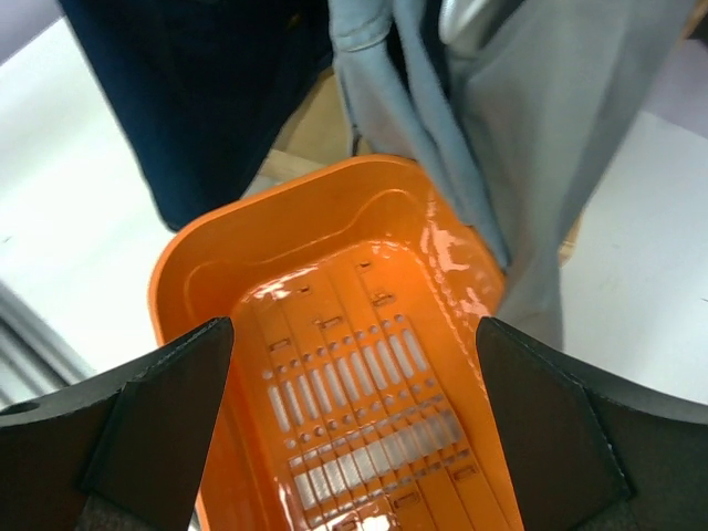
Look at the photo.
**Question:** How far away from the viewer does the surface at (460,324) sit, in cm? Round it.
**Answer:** 47 cm

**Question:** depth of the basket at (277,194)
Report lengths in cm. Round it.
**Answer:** 39 cm

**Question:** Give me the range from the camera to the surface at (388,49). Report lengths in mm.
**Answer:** 238 mm

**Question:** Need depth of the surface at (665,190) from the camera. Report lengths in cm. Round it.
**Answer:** 55 cm

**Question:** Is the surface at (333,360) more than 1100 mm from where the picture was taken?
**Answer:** No

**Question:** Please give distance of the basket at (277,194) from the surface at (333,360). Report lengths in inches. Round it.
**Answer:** 8 in

